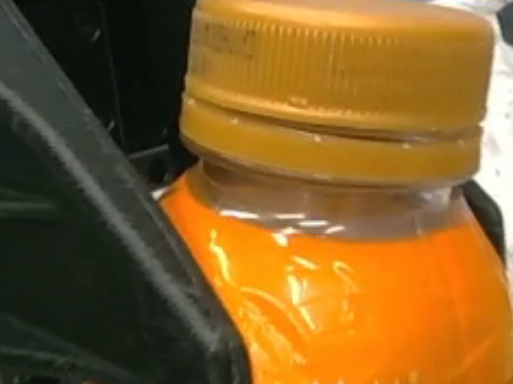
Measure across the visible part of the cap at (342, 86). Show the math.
Real size ≈ 3.7 cm
Endpoints: (191, 66), (485, 105)
Size in the image = sqrt((485 - 191)^2 + (105 - 66)^2) = 297 px
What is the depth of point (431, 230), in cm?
10.8
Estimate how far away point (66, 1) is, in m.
0.161
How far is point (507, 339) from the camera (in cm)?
11.4
